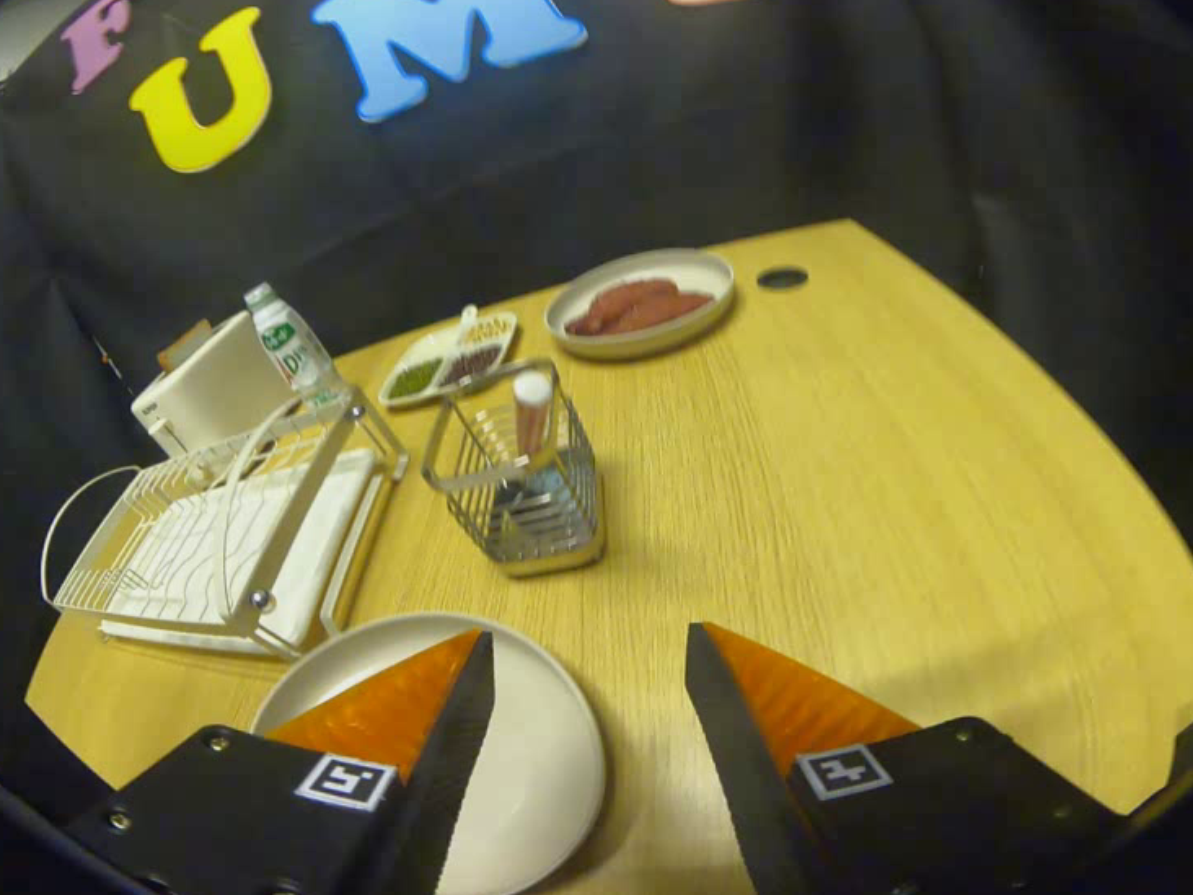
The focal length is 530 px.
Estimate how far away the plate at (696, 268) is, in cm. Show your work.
Physical size ~ 18.9 cm
Edges: (546, 326), (732, 284)
Size in pixels = sqrt((732 - 546)**2 + (326 - 284)**2) = 191 px
Distance = focal length * physical size / size in pixels = 530 * 18.9 / 191 = 52.4 cm
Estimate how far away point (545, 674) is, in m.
0.227
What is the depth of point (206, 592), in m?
0.356
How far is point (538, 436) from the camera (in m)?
0.215
